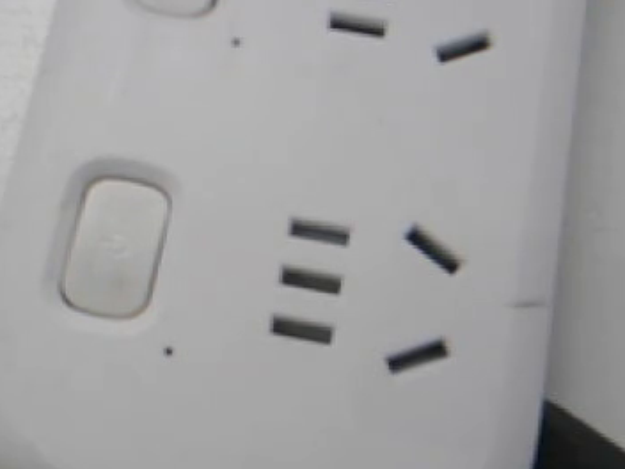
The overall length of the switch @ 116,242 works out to 16 mm.
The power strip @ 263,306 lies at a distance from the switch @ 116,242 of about 18 mm.
